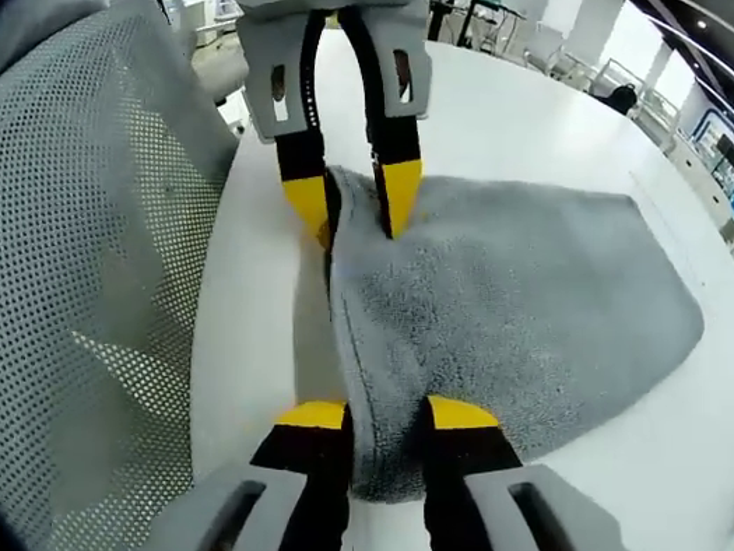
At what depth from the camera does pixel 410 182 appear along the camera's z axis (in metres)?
0.147

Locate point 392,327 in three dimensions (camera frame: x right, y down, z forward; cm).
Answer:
(1.1, 2.3, 13.1)

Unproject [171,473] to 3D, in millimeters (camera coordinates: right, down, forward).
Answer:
(-88, 88, 88)

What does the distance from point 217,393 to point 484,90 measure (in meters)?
0.473

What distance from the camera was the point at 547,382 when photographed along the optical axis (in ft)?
0.391

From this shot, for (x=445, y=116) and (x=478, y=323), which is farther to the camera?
(x=445, y=116)

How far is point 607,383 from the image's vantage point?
11.6 cm

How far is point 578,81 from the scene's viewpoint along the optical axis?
2.087m

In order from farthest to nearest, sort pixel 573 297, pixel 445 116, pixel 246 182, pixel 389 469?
1. pixel 445 116
2. pixel 246 182
3. pixel 573 297
4. pixel 389 469

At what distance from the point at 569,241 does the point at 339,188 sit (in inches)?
6.19

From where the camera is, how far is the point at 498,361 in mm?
126

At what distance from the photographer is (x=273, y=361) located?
0.128 metres

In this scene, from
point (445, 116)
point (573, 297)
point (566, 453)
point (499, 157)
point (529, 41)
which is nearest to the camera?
point (566, 453)

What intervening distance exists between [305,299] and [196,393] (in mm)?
73

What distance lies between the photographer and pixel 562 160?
274 millimetres

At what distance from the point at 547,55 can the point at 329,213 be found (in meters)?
3.568

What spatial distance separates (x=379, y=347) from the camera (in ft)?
0.404

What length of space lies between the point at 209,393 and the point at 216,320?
0.037m

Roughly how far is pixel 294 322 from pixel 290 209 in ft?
0.246

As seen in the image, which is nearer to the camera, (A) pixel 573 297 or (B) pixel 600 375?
(B) pixel 600 375

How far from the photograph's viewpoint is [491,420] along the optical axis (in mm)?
84

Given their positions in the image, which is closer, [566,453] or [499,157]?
[566,453]

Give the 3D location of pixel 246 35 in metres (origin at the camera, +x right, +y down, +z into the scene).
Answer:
(-0.056, -0.108, 0.093)
